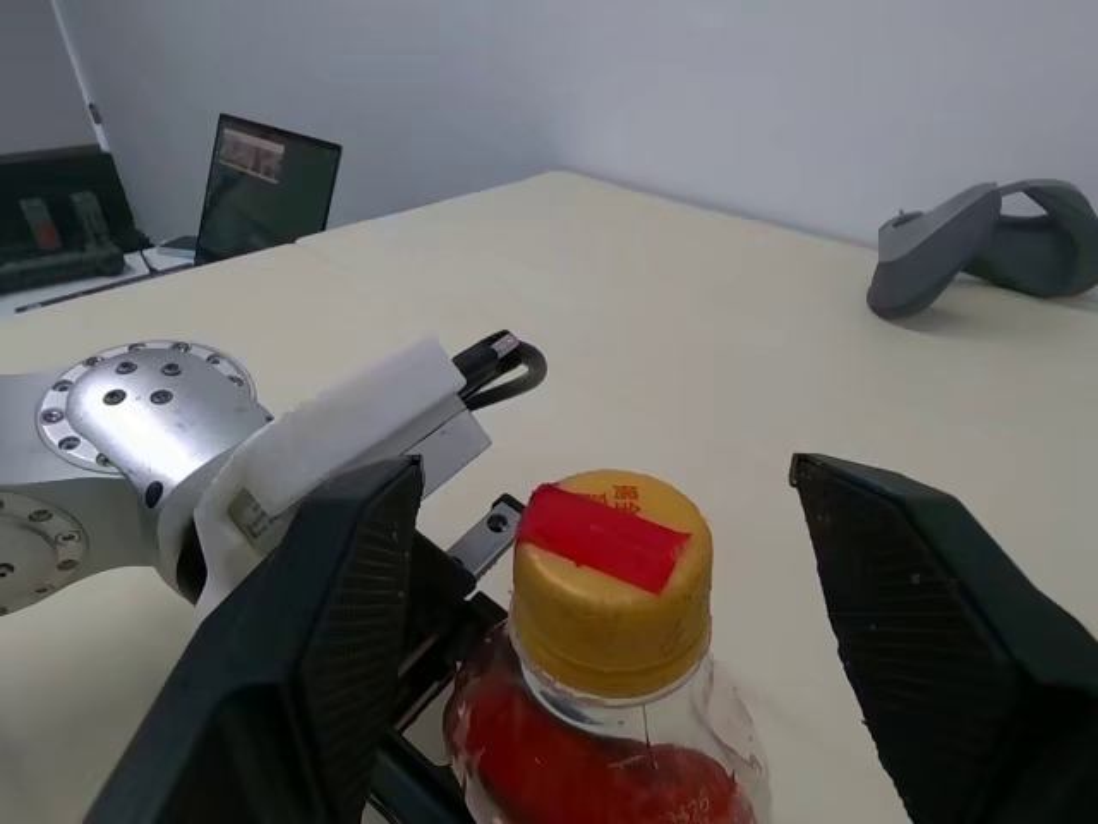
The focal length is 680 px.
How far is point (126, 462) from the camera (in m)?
0.193
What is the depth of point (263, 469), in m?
0.121
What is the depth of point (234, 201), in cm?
99.4
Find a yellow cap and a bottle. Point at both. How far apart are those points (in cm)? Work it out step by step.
Yellow cap: pixel (611, 639), depth ≈ 9.4 cm
Bottle: pixel (592, 713), depth ≈ 10.3 cm
Difference across the image ≈ 1.4 cm
Depth difference = 10.3 - 9.4 = 0.9 cm
Straight-line distance = √(difference across the image² + depth difference²) = √(1.4² + 0.9²) = 1.7 cm
